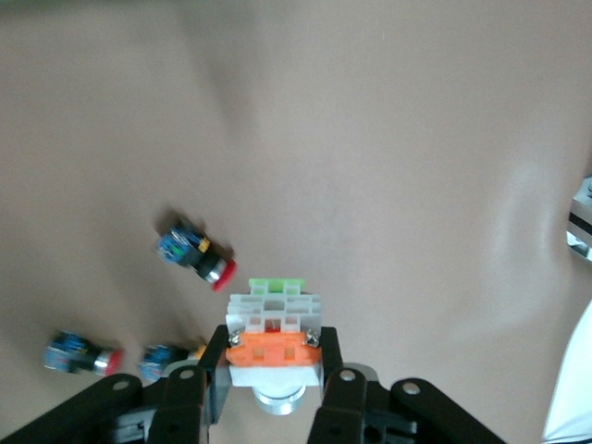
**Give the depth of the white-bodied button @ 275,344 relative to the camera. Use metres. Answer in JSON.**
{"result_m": 0.133}

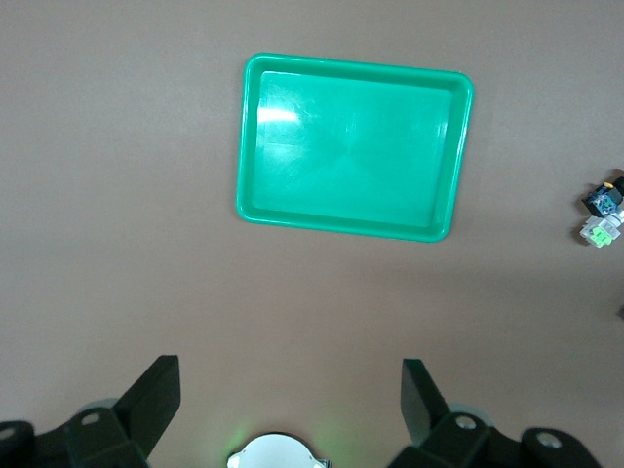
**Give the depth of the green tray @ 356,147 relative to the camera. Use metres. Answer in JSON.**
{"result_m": 0.591}

